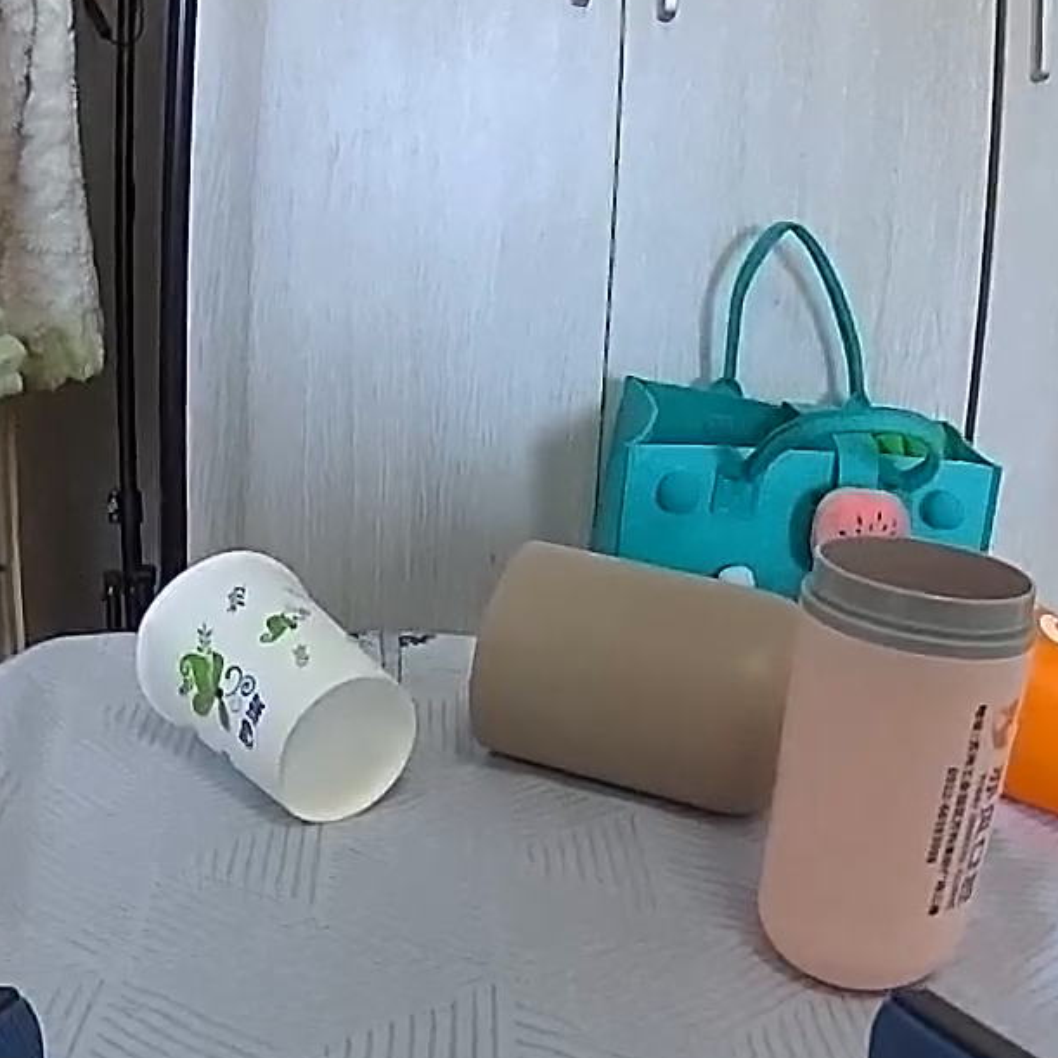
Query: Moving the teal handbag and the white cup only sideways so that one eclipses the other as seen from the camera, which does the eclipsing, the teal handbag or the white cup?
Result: The white cup.
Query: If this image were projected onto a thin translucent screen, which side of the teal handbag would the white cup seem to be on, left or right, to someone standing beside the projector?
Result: Left.
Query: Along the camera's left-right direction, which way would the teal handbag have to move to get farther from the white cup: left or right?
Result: Right.
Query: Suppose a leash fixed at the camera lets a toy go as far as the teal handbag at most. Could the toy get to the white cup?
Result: Yes.
